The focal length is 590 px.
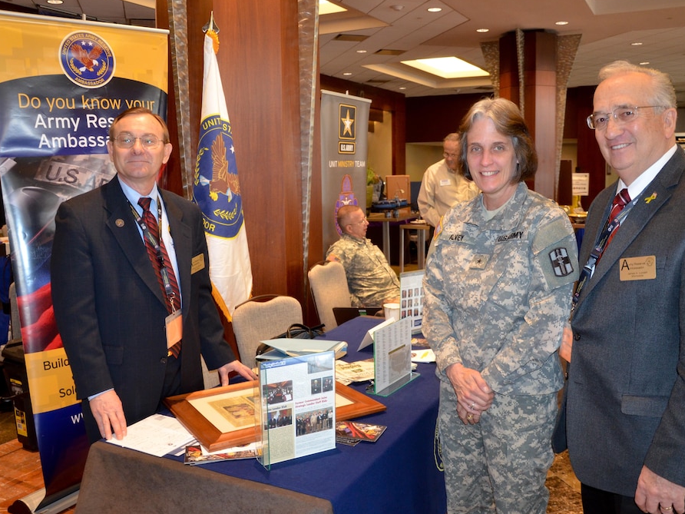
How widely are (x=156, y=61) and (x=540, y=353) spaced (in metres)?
2.38

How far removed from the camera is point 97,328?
1833 mm

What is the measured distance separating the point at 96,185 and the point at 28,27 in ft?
2.39

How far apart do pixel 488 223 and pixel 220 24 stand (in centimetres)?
245

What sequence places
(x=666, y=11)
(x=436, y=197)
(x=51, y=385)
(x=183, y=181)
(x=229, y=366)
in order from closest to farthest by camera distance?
1. (x=229, y=366)
2. (x=51, y=385)
3. (x=183, y=181)
4. (x=436, y=197)
5. (x=666, y=11)

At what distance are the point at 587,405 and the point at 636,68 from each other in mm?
866

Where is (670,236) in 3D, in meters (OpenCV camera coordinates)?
(0.74, -0.05, 1.32)

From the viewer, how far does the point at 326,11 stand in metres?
7.88

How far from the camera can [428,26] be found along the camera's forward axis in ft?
27.0

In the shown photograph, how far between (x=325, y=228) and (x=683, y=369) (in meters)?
4.18

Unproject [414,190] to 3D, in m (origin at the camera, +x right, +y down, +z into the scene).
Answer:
(1.53, -1.42, 12.45)

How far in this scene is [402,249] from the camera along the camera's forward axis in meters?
8.97

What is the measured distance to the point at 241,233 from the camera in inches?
134

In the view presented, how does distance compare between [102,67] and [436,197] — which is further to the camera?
[436,197]

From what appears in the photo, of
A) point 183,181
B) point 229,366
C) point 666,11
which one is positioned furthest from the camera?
point 666,11

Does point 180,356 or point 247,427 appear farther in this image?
point 180,356

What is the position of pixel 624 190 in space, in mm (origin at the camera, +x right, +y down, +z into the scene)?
(743, -176, 1536)

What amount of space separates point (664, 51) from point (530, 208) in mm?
11024

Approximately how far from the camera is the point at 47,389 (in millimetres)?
2736

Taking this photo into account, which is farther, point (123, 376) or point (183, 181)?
point (183, 181)

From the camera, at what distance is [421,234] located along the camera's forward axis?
364 inches

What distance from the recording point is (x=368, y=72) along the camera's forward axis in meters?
12.0

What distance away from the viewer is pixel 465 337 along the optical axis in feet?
5.81
